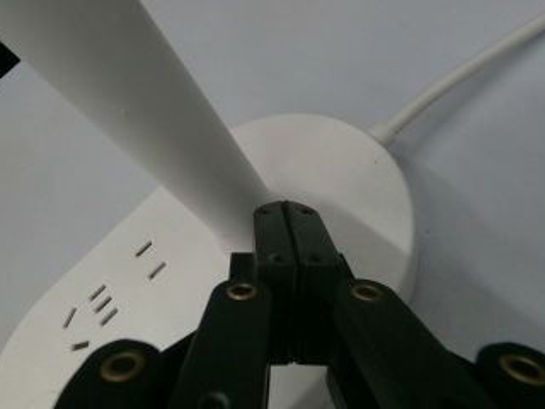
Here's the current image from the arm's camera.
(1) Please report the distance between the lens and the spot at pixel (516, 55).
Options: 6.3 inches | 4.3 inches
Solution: 6.3 inches
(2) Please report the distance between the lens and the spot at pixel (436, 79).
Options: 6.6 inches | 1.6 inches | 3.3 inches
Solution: 6.6 inches
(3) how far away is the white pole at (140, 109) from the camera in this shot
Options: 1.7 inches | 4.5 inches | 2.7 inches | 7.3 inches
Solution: 2.7 inches
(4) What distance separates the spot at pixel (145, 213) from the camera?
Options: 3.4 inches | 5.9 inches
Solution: 5.9 inches
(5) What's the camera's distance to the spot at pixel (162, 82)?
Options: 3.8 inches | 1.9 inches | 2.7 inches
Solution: 2.7 inches
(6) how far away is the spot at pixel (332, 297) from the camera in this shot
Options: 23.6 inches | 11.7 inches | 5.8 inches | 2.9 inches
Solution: 2.9 inches
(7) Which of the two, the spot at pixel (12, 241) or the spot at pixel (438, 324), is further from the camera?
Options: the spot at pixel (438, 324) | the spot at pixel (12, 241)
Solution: the spot at pixel (12, 241)
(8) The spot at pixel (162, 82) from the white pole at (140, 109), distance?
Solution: 0.3 inches.
